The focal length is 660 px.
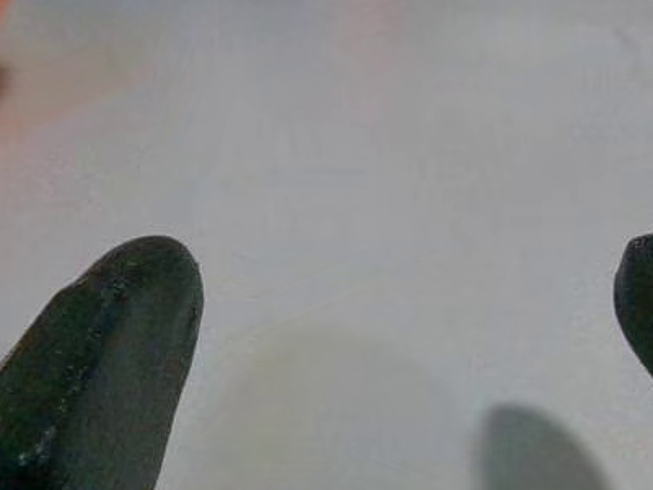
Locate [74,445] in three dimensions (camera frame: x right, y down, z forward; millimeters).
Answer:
(-23, 18, 63)

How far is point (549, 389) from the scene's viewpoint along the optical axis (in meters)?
0.131

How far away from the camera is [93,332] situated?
70mm

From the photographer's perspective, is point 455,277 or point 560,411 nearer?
point 560,411

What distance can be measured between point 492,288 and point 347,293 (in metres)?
0.035

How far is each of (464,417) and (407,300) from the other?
36mm

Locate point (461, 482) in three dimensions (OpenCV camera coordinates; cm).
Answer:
(2.4, 4.2, 11.7)

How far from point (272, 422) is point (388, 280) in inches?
1.93

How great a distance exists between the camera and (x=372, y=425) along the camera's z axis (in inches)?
5.05

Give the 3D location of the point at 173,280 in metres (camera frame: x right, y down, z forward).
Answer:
(-0.021, 0.005, 0.092)

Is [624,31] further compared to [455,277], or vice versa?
[624,31]

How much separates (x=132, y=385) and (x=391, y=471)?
6.1 cm

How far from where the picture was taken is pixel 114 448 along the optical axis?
72mm

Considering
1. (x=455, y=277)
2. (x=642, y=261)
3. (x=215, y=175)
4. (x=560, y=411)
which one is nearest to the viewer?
(x=642, y=261)

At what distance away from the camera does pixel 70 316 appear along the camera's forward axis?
2.87 inches

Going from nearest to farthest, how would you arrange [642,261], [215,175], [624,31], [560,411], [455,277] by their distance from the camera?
[642,261] → [560,411] → [455,277] → [215,175] → [624,31]

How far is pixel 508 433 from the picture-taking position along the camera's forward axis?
0.124 metres

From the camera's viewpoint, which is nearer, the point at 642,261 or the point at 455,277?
the point at 642,261

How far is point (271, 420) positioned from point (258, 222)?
7.4 cm

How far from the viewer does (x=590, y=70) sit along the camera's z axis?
0.277m

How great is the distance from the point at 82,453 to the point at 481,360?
0.093m

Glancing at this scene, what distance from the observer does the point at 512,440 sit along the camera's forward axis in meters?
0.123

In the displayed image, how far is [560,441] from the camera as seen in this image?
121 millimetres
